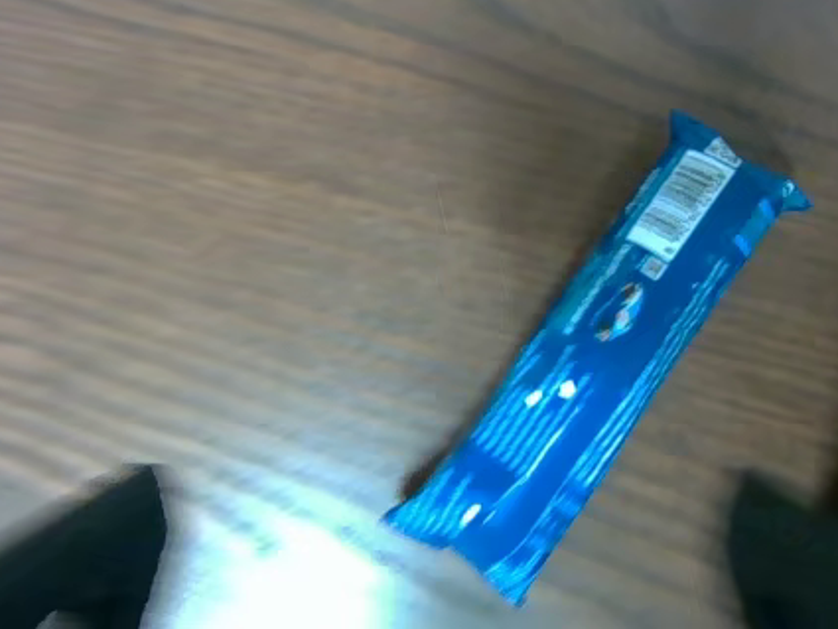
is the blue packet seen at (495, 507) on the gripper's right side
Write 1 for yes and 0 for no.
1
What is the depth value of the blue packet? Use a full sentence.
The blue packet lies at roughly 21 centimetres from the camera.
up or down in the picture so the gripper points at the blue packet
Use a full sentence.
Pointing the TCP at the blue packet means moving it in the image down.
